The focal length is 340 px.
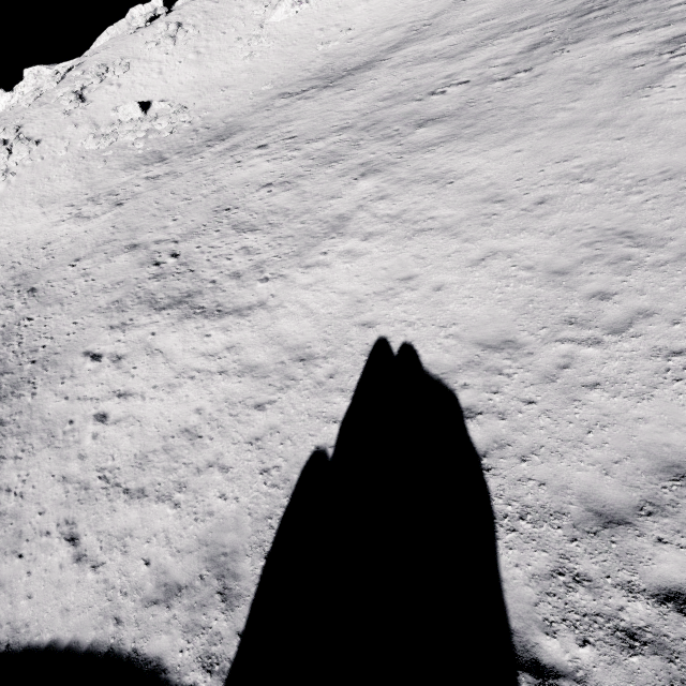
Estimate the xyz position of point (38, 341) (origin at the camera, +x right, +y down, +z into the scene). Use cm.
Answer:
(-1438, -8, 1617)

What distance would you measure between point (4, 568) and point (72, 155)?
36.2 metres

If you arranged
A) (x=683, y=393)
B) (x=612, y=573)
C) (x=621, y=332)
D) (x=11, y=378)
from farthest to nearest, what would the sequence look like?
(x=11, y=378)
(x=621, y=332)
(x=683, y=393)
(x=612, y=573)

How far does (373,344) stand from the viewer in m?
10.2

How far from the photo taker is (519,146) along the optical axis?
1261 centimetres

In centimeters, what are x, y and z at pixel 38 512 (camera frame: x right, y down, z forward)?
(-927, 516, 1042)

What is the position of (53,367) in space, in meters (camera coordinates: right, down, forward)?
(-12.41, 1.03, 14.68)

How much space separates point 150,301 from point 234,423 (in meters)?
8.71

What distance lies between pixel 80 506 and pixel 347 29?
41714mm

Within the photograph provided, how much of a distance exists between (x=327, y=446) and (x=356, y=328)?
380 centimetres

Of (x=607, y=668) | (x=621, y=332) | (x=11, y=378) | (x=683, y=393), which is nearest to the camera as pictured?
(x=607, y=668)

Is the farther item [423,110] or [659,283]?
[423,110]

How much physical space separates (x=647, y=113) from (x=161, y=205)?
2372 cm

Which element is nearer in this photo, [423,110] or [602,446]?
[602,446]

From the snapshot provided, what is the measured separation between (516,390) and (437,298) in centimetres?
365

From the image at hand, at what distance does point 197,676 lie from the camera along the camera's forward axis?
21.4 ft

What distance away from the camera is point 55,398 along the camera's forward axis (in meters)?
13.4

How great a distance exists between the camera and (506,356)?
8.24 meters

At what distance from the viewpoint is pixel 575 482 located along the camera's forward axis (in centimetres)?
619

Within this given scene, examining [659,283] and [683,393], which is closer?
[683,393]

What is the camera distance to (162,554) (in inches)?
333

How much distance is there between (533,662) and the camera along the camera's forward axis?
508 cm

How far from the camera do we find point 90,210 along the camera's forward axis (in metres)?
25.8
